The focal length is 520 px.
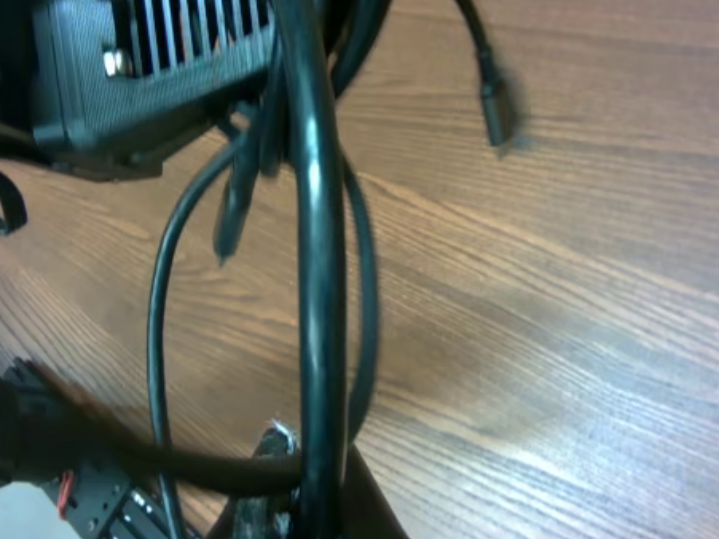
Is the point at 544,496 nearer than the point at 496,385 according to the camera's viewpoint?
Yes

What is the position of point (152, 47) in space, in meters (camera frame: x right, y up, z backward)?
(-0.057, 0.061, -0.138)

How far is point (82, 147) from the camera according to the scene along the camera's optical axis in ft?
0.431

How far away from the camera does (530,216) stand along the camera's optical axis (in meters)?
0.457

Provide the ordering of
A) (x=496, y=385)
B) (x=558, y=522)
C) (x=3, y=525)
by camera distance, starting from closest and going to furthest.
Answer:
1. (x=558, y=522)
2. (x=496, y=385)
3. (x=3, y=525)

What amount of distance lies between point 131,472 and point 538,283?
1.299 ft

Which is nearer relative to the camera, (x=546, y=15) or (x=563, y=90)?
(x=563, y=90)

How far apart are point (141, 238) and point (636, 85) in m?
0.543

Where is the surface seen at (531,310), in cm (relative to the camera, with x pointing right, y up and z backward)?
(13.7, -3.2, -42.4)

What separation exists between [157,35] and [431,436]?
0.353 metres

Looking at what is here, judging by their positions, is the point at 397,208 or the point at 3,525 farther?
the point at 3,525

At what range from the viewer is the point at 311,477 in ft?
0.234

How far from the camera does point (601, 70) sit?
491 mm

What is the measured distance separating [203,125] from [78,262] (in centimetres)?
56.8

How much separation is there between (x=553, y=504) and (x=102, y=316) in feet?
1.622

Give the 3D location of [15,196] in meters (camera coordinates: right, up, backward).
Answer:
(-0.111, 0.023, -0.158)

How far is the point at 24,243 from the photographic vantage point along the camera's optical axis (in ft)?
2.254

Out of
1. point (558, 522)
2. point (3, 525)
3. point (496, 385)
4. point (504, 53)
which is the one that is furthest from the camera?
point (3, 525)

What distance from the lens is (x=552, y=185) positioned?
1.511 feet

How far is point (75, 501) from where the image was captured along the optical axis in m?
0.464

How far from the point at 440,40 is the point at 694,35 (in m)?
0.233

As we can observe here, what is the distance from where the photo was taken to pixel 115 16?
0.129 m

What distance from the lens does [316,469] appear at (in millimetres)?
71
